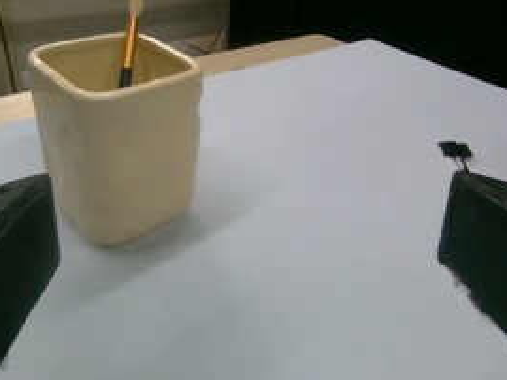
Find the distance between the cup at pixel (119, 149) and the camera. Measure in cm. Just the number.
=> 21.7
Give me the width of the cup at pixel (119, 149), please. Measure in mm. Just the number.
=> 111
